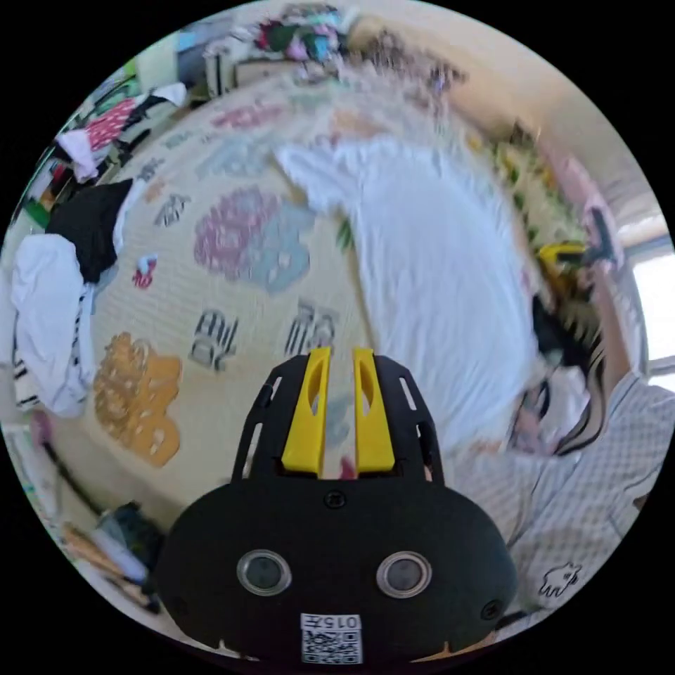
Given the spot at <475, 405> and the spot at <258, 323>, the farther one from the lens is the spot at <475, 405>.
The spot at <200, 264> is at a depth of 9 inches.
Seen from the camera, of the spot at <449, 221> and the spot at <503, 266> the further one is the spot at <503, 266>.
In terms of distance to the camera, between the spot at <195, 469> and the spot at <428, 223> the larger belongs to the spot at <428, 223>.
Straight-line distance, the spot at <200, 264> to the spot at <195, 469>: 12 inches.
